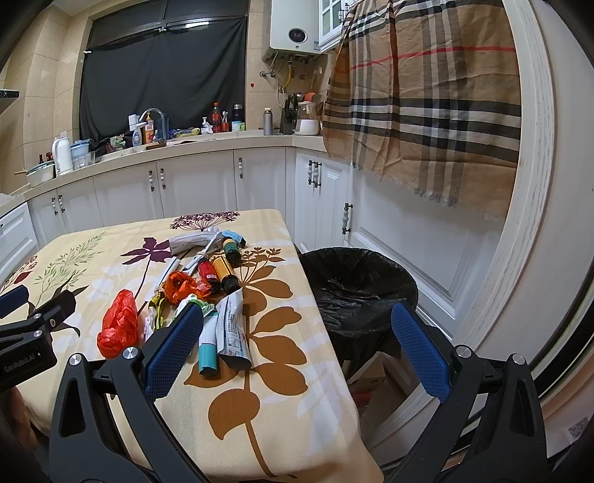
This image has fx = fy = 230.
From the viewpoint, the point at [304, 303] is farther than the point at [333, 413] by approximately 4.9 inches.
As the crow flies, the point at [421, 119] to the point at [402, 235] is 12.1 inches.
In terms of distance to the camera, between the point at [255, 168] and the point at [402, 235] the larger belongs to the point at [255, 168].
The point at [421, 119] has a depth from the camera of 14.5 inches.
